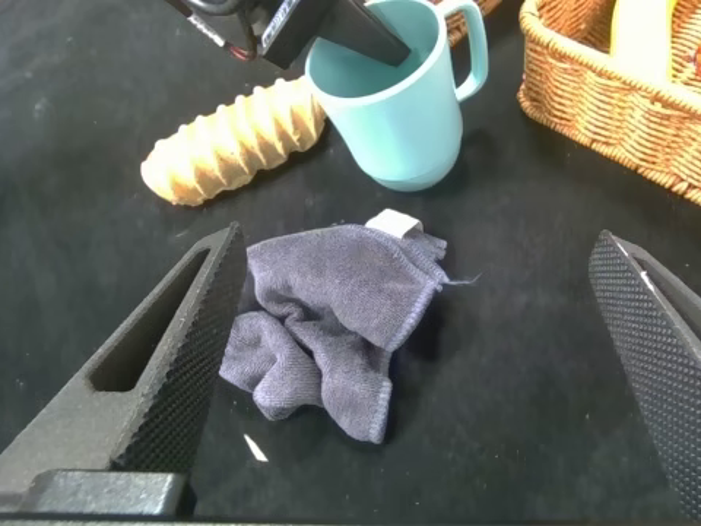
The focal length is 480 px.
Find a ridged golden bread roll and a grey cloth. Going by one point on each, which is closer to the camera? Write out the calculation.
Ridged golden bread roll: pixel (237, 140), depth ≈ 34.0 cm
Grey cloth: pixel (345, 282), depth ≈ 24.2 cm
Compare the depths: 24.2 < 34.0
Answer: grey cloth
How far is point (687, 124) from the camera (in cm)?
23.7
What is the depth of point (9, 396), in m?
0.327
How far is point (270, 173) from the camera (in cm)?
36.0
